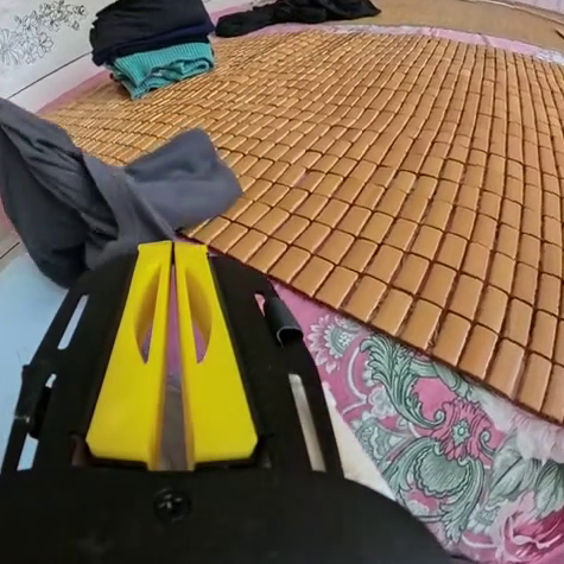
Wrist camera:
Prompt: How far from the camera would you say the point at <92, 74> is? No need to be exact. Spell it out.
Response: Ninety-three centimetres

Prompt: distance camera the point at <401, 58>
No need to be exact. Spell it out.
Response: Fifty-six centimetres

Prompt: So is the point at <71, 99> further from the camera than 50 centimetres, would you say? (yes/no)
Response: Yes

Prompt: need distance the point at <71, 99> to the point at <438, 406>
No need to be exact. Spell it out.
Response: One hundred seventeen centimetres

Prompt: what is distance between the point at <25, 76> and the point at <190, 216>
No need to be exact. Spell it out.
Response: One hundred six centimetres

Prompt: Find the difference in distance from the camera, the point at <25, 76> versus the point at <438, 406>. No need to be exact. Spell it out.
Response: Fifty-five centimetres

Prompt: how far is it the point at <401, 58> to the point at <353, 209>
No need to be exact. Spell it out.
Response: Forty-seven centimetres

